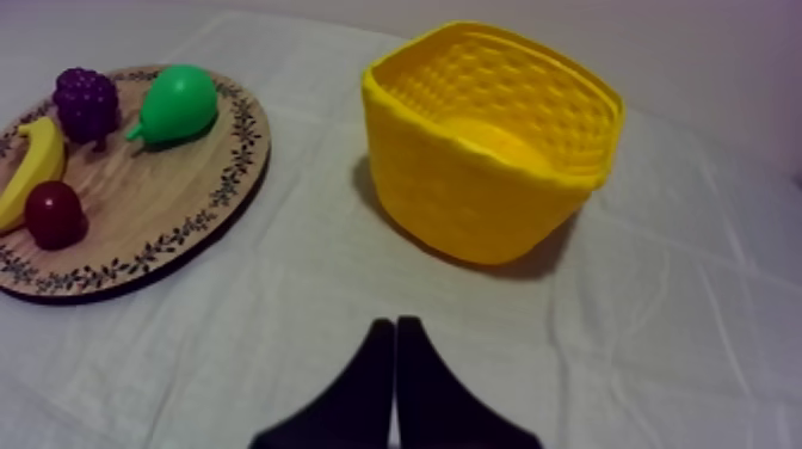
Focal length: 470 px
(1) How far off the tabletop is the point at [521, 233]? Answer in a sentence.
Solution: Its height is 5.0 cm.
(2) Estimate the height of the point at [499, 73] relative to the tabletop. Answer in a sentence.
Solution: Its height is 6.5 cm.
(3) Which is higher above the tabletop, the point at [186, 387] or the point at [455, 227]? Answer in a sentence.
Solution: The point at [455, 227] is higher.
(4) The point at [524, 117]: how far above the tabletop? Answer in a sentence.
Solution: It's 3.4 cm up.
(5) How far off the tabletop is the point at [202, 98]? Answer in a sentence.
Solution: Its height is 4.1 cm.
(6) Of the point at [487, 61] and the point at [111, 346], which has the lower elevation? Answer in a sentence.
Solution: It's the point at [111, 346].
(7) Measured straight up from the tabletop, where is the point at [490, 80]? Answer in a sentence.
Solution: It's 5.5 cm up.
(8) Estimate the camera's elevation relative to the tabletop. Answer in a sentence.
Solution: It's 26.5 cm up.
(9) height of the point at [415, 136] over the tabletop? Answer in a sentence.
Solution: Its height is 9.7 cm.
